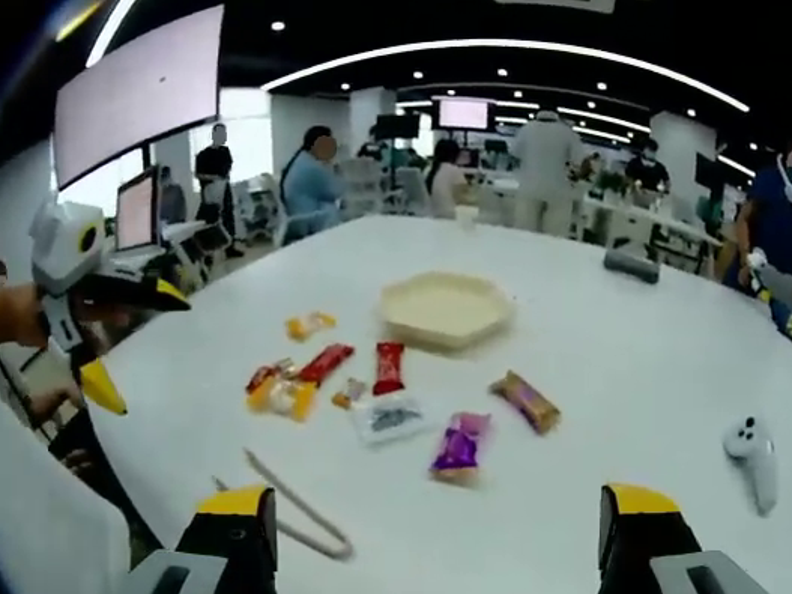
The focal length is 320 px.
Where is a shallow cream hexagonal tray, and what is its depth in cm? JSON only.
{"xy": [435, 309], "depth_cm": 51.5}
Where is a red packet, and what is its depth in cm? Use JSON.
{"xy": [388, 352], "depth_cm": 39.9}
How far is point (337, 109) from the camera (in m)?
4.945
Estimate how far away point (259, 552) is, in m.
0.062
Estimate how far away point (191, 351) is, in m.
0.402
